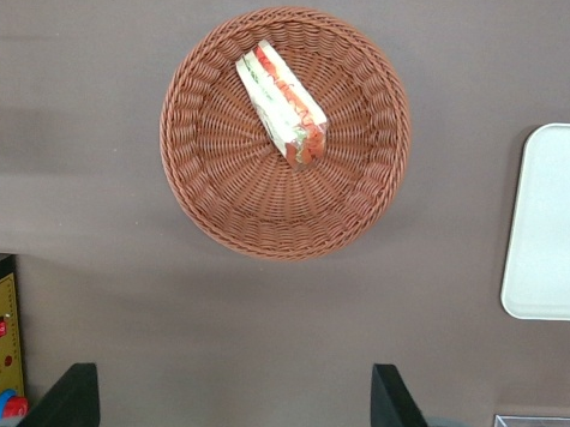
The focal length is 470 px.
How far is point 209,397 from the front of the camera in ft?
2.217

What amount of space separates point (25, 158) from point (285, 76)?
362mm

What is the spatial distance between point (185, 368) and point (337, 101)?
429 mm

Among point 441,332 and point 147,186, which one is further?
point 441,332

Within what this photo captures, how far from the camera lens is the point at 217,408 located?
2.230ft

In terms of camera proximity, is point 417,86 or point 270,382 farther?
point 270,382

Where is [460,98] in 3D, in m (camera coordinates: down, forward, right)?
(-0.144, 0.593, 0.221)

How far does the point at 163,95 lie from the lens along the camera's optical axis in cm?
58.8

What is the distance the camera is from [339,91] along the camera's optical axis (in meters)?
0.580

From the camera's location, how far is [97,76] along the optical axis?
58.3 centimetres

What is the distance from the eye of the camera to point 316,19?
0.519 metres

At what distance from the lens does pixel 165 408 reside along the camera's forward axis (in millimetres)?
679

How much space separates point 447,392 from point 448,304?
0.139 m

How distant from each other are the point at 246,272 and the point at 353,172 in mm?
198

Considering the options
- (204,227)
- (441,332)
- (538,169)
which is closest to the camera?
(204,227)

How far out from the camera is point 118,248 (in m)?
0.629

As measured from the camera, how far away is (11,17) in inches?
22.37

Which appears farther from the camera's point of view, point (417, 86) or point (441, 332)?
point (441, 332)

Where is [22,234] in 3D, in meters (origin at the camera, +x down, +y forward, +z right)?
(0.029, 0.623, -0.359)

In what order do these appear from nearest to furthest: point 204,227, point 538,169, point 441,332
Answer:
point 204,227
point 538,169
point 441,332

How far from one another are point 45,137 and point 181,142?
19.0 cm

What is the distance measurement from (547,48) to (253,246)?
0.437 m

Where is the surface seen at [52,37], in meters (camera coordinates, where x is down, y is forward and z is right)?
(-0.219, 0.573, -0.290)
